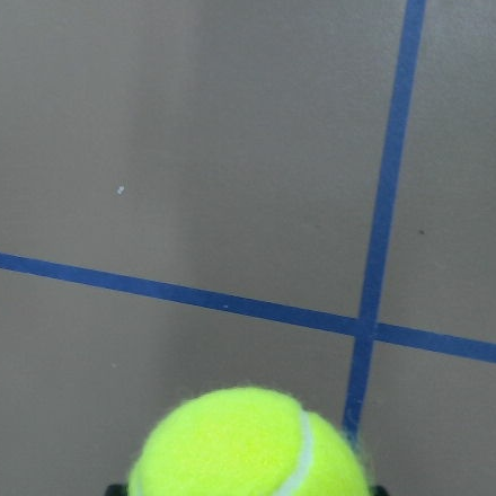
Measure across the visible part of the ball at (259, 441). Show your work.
True span: about 5.8 cm
Endpoints: (147, 441), (346, 441)
Span in pixels = 346 - 147 = 199 px
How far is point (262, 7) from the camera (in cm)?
30.5
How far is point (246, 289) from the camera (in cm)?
30.3
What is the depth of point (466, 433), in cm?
27.5
